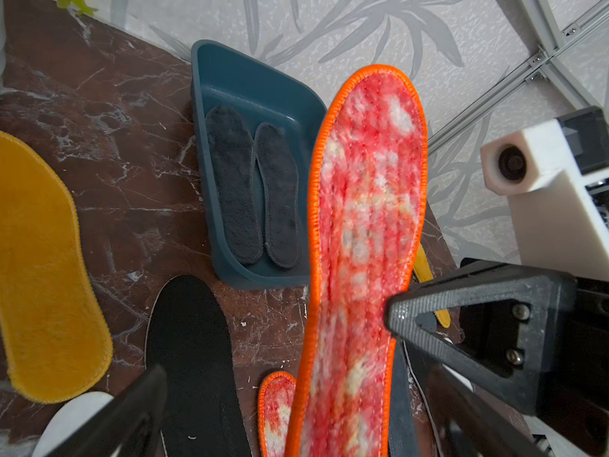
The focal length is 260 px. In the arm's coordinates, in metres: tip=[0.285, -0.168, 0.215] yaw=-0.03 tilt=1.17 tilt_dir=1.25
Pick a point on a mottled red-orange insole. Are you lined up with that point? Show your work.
Mottled red-orange insole: pixel (364, 242)
Going straight down, the gripper lands at: (172, 408)
Error right in the image ≈ 0.032 m
Error up in the image ≈ 0.061 m
Image right, in the arm's axes = (cos(yaw), sin(yaw)) = (cos(-0.03), sin(-0.03)) = (1.000, -0.030)
Image up, in the arm's axes = (-sin(yaw), cos(yaw)) = (0.030, 1.000)
Move = error right × image right + error up × image up = 0.032 × (1.000, -0.030) + 0.061 × (0.030, 1.000) = (0.034, 0.060) m
Target = tip + move = (0.285, -0.168) + (0.034, 0.060) = (0.319, -0.108) m
Length of the move = √(0.034² + 0.060²) = 0.069 m
Lined up (within 0.02 m)? 0.069 ≥ 0.02, so no
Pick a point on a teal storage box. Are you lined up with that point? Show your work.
Teal storage box: pixel (210, 73)
Going straight down, the gripper lands at: (172, 408)
Error right in the image ≈ -0.060 m (measured in the arm's xy plane; from this camera angle, the point appears right of the landing spot)
Error up in the image ≈ 0.406 m
Image right, in the arm's axes = (cos(yaw), sin(yaw)) = (cos(-0.03), sin(-0.03)) = (1.000, -0.030)
Image up, in the arm's axes = (-sin(yaw), cos(yaw)) = (0.030, 1.000)
Move = error right × image right + error up × image up = -0.060 × (1.000, -0.030) + 0.406 × (0.030, 1.000) = (-0.048, 0.408) m
Target = tip + move = (0.285, -0.168) + (-0.048, 0.408) = (0.237, 0.240) m
Length of the move = √((-0.048)² + 0.408²) = 0.411 m
Lined up (within 0.02 m)? 0.411 ≥ 0.02, so no
